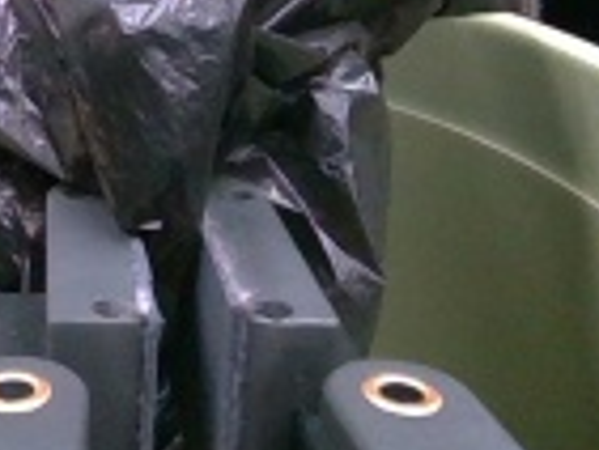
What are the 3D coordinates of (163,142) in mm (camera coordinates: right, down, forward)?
(-14, -8, 93)

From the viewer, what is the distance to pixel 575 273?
0.760ft

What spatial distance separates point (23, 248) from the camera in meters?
0.119

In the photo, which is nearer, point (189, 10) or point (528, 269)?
point (189, 10)

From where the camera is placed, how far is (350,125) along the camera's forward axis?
116 millimetres

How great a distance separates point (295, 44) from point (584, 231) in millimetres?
133

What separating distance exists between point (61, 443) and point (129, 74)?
4.0cm

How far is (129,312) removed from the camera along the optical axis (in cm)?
8.3

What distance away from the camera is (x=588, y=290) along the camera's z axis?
0.754 ft

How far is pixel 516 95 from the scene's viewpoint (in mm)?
233

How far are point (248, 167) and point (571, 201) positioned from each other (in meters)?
0.130

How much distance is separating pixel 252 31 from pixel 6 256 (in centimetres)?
4.5

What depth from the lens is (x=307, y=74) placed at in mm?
119

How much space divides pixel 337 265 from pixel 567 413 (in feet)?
0.437

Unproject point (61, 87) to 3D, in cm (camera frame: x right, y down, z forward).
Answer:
(-2.6, -1.5, 10.0)

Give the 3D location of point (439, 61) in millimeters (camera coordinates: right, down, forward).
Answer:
(32, -39, 234)

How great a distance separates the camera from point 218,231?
0.097 metres

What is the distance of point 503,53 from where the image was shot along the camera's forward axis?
231 millimetres
